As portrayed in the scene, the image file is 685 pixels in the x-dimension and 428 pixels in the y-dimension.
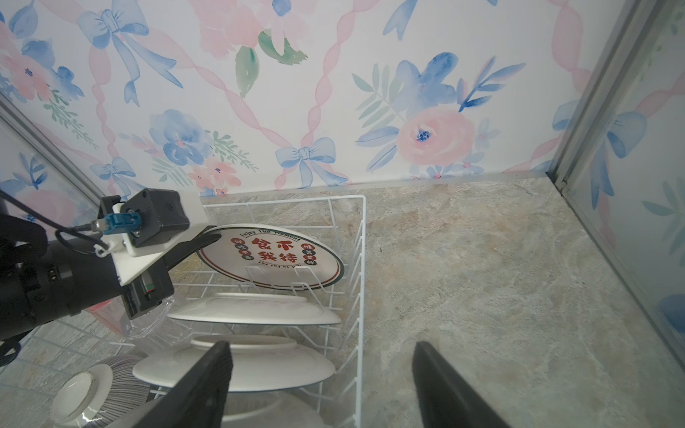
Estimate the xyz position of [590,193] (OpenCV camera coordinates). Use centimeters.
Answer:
(43.6, -3.4, 48.2)

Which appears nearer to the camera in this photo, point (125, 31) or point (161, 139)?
point (125, 31)

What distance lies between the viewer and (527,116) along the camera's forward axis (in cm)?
47.5

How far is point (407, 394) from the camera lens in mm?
304

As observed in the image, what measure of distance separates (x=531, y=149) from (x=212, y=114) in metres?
0.651

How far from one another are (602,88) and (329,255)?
0.483 meters

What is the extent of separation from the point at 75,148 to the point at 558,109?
109.3cm

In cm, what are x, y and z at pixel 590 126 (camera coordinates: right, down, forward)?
(40.5, -13.6, 44.7)

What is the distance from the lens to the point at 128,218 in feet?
0.554

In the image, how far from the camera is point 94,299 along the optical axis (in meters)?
0.191

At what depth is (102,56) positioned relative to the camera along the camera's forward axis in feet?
1.475

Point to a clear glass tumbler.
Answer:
[150,328]

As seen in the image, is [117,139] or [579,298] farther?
[117,139]

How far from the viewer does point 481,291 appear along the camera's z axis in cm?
37.1

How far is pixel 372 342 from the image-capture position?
34.5 centimetres

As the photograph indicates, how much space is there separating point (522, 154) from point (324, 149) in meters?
0.398

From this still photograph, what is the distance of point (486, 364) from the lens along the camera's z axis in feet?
1.030

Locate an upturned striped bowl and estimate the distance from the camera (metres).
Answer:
(108, 383), 0.287 metres

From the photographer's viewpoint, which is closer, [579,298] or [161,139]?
[579,298]
